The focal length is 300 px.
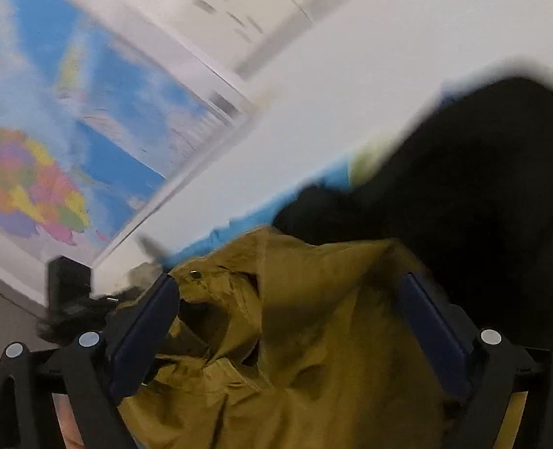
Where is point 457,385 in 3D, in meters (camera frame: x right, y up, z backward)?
(0.051, -0.048, -0.067)

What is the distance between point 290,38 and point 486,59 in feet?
0.45

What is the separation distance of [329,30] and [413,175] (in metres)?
0.12

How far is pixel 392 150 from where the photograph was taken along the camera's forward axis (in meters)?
0.23

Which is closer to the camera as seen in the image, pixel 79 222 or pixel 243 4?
pixel 243 4

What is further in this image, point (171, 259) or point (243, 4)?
point (171, 259)

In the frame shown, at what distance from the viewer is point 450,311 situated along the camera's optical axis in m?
0.08

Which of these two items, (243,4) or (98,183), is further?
(98,183)

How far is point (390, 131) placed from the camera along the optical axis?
0.22 meters

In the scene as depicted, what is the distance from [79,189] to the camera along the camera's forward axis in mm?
348

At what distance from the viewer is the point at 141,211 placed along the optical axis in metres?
0.37

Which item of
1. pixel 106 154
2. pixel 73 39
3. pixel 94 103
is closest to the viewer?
pixel 73 39

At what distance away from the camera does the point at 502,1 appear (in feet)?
0.36

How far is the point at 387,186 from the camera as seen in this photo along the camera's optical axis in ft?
0.73

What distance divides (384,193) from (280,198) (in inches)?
4.63

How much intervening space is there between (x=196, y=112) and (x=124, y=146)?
0.10m

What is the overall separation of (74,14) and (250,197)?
24.8 cm

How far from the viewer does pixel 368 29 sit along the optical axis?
154 mm

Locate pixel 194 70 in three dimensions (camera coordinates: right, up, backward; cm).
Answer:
(-6.1, 11.2, -19.6)

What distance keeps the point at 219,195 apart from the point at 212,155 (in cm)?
6.0

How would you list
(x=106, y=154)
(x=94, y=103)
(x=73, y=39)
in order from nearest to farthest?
(x=73, y=39)
(x=94, y=103)
(x=106, y=154)

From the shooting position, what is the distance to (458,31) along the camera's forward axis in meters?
0.14

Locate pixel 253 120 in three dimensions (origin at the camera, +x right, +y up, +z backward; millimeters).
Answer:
(-18, 83, -232)
